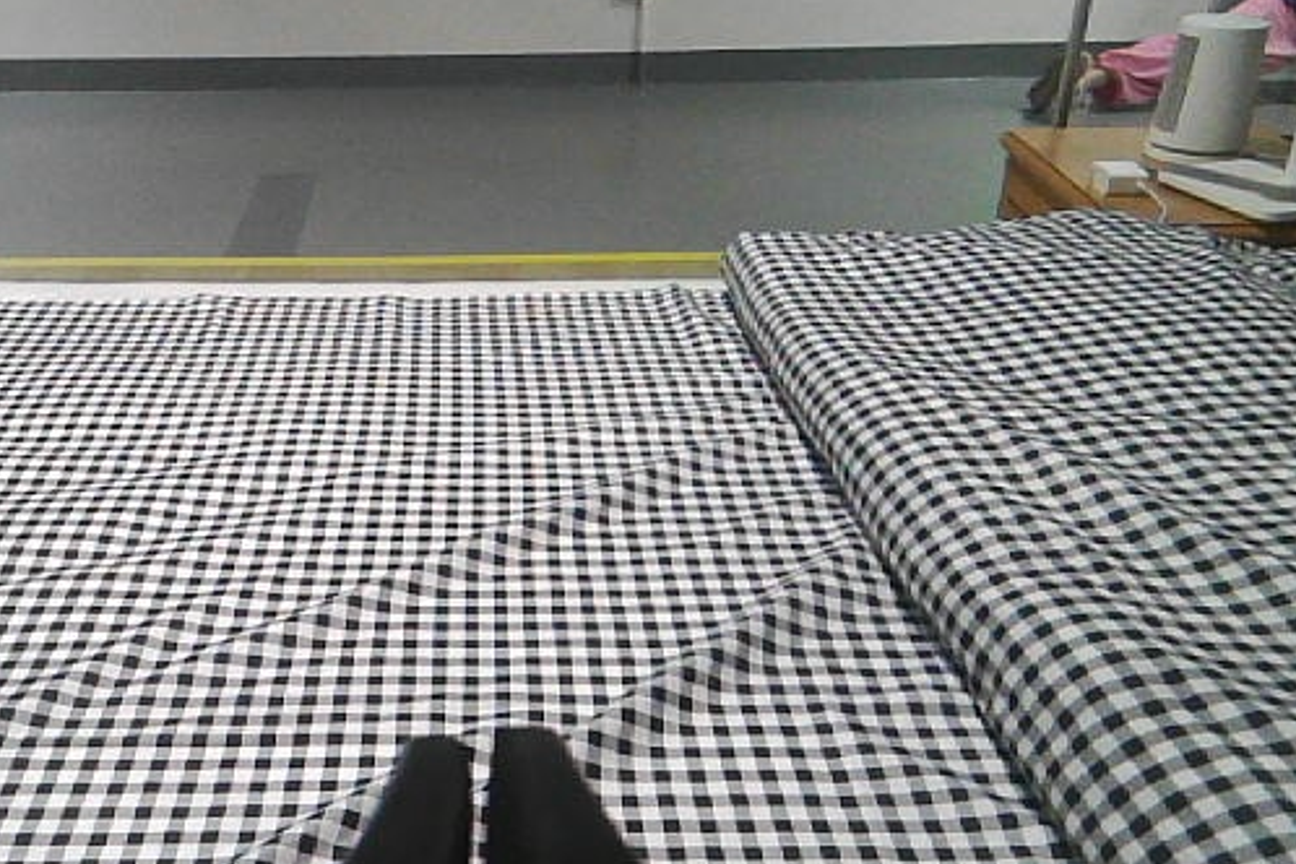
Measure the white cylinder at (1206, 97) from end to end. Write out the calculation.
True span ≈ 19.5 cm
Edges: (1194, 154), (1224, 14)
Span in the image = √((1224 − 1194)² + (154 − 14)²) = 143 px
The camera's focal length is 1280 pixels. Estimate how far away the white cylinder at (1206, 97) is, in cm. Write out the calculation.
Depth = focal length × true span ÷ span in the image = 1280 × 19.5 ÷ 143 = 174.5 cm
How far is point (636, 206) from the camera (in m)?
3.54
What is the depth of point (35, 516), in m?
1.04
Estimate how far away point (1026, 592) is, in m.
0.79
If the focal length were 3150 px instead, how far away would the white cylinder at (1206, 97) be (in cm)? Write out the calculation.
Depth = focal length × true span ÷ span in the image = 3150 × 19.5 ÷ 143 = 429.5 cm
